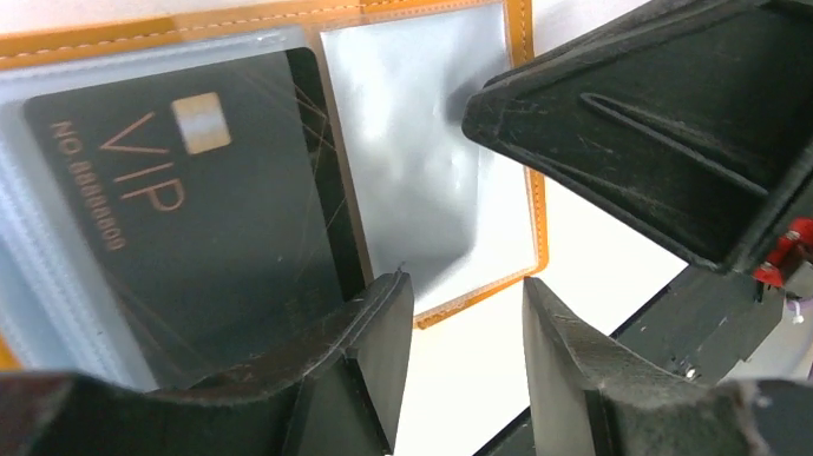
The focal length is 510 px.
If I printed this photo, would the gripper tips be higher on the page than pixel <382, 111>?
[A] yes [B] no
[B]
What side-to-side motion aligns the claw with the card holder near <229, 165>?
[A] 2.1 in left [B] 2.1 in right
[A]
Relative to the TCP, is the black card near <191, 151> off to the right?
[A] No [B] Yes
[A]
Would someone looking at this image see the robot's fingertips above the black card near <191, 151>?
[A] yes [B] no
[B]
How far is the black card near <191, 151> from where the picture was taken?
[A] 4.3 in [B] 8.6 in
[A]
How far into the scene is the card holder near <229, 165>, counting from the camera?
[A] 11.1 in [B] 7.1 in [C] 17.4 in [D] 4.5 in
[D]
